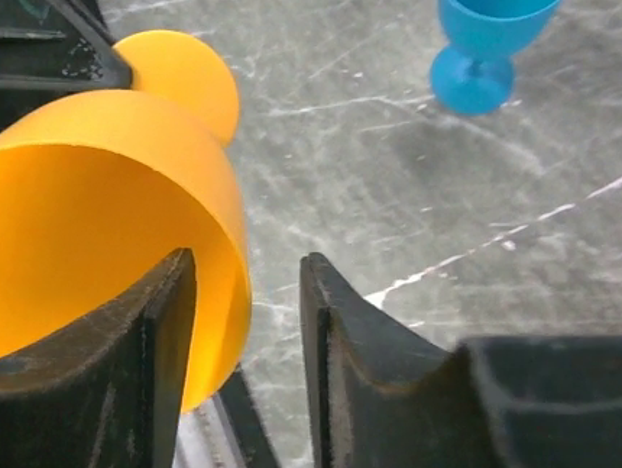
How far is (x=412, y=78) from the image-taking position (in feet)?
1.733

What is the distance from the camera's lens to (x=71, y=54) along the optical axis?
249mm

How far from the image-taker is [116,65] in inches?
9.91

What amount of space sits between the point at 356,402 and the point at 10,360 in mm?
48

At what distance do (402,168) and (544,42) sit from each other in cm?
17.3

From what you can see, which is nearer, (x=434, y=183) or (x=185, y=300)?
(x=185, y=300)

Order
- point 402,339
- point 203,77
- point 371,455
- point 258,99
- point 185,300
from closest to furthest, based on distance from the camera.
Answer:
point 371,455, point 402,339, point 185,300, point 203,77, point 258,99

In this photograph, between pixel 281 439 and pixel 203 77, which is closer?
pixel 203 77

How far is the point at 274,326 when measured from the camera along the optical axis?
0.509 m

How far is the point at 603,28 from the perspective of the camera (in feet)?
1.683

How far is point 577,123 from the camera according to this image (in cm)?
50.3

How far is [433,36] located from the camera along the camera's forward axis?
532 millimetres

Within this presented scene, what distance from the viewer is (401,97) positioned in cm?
52.7

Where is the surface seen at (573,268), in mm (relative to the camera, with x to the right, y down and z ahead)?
(215, 28, 486)

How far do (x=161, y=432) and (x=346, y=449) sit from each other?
0.155ft

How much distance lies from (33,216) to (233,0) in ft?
1.543

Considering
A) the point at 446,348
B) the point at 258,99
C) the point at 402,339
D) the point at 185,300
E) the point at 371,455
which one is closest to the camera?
the point at 371,455

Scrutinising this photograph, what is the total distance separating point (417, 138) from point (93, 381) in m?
0.478

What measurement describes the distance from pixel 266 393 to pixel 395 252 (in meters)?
0.165

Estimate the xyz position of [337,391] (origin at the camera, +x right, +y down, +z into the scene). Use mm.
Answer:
(4, 23, 88)

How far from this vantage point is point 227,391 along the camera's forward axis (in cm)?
50.9

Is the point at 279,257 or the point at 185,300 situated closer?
the point at 185,300

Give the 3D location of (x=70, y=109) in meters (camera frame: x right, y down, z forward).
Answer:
(-0.064, -0.033, 0.146)
